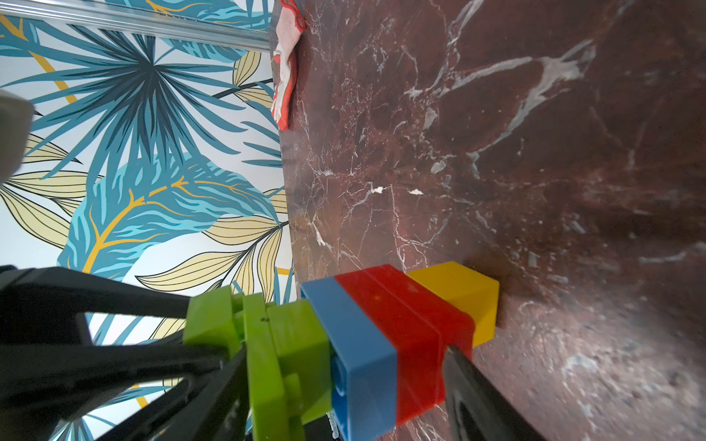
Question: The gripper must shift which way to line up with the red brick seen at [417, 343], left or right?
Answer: right

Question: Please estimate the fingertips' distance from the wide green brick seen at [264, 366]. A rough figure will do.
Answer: 0.03 meters

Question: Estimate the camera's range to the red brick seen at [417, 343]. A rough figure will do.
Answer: 0.09 meters

